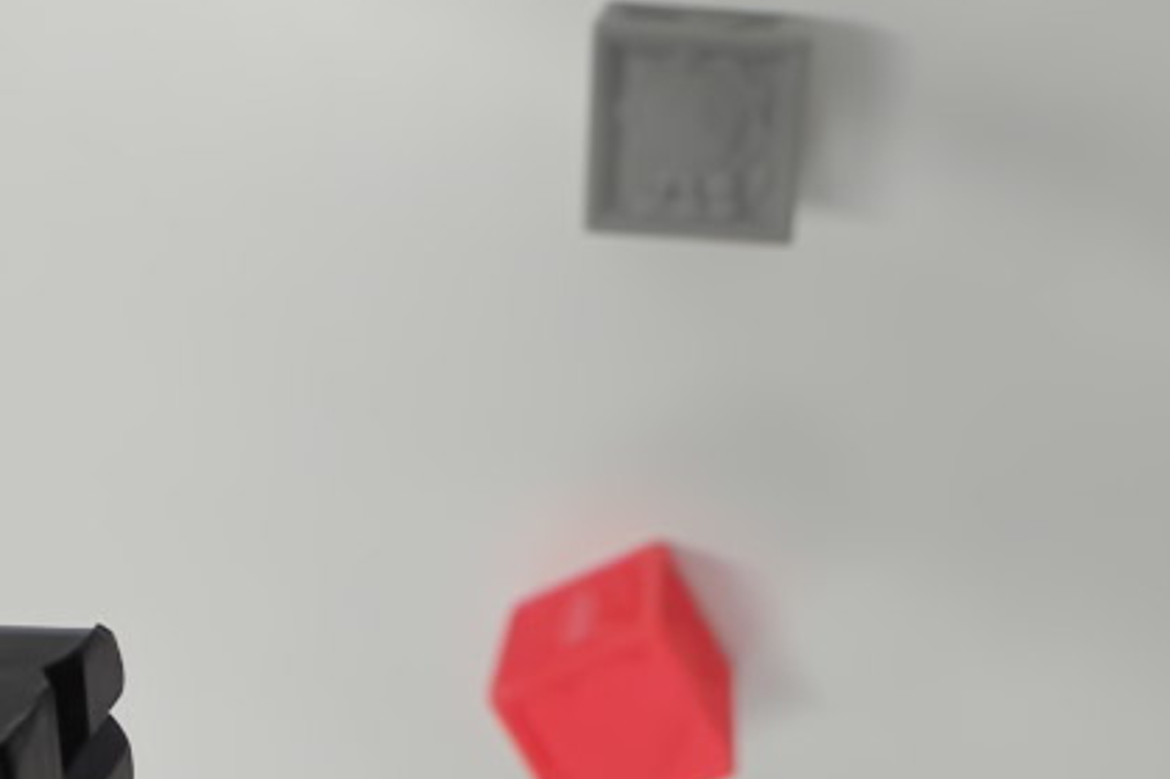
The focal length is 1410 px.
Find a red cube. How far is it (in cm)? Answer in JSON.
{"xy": [615, 671], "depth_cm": 40.0}
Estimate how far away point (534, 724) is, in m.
0.40
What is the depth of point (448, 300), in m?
0.42
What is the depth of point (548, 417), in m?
0.43
